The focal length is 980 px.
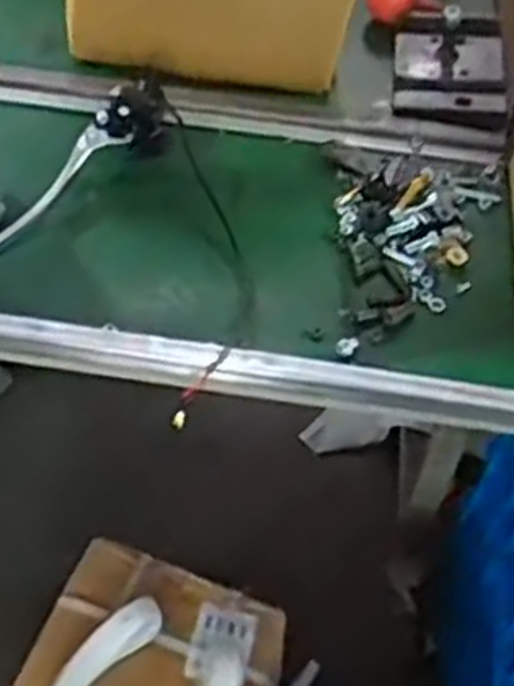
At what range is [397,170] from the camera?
847 mm

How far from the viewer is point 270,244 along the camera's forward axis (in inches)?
30.56

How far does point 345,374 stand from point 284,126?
28.3cm

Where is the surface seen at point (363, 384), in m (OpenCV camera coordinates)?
(0.076, 0.029, 0.706)

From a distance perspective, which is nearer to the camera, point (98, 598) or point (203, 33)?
point (203, 33)

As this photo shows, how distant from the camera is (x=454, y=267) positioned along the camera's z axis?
78.1 centimetres

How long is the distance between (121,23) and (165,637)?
590 millimetres

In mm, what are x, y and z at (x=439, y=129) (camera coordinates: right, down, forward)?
(167, -195, 899)

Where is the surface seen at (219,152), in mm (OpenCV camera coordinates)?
(-32, -162, 832)

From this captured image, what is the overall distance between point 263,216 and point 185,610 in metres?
0.436

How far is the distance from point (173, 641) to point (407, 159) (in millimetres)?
521

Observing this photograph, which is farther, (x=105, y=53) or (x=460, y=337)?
(x=105, y=53)

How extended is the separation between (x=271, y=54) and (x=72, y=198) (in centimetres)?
22.5

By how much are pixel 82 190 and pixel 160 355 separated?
0.209m

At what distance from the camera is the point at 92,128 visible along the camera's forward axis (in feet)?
2.693

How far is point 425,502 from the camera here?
125.6 cm

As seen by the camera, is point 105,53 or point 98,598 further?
point 98,598

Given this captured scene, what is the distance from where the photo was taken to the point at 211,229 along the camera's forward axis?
0.781 metres

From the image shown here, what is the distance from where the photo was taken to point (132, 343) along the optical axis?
711mm

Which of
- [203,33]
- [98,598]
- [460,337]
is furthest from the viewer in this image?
[98,598]

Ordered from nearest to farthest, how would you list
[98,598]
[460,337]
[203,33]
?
[460,337], [203,33], [98,598]

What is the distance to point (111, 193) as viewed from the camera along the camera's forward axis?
820mm

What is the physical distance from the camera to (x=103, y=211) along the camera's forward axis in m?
0.807
